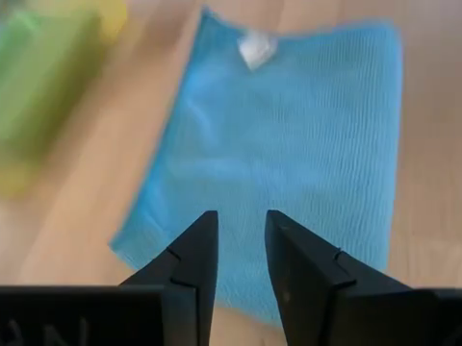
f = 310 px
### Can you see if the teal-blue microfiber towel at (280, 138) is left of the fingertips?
no

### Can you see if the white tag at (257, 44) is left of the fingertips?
no

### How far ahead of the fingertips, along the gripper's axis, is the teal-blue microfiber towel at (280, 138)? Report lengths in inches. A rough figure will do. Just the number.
4

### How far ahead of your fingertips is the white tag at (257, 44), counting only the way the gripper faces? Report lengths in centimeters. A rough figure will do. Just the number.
18

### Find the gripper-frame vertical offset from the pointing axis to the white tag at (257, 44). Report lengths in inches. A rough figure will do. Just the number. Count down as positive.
-3

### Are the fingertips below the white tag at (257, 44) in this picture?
yes

